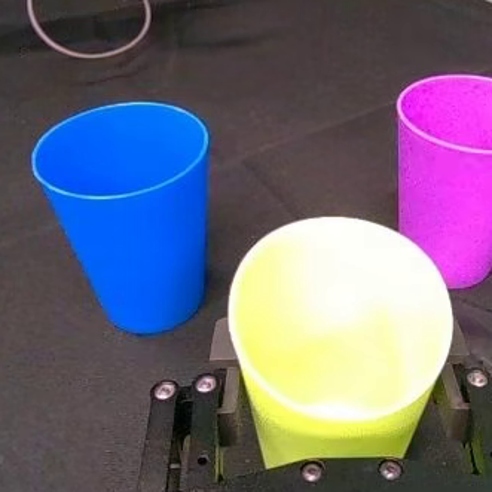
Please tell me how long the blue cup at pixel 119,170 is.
92 millimetres
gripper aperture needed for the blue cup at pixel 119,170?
54 millimetres
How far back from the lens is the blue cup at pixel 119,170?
249 millimetres
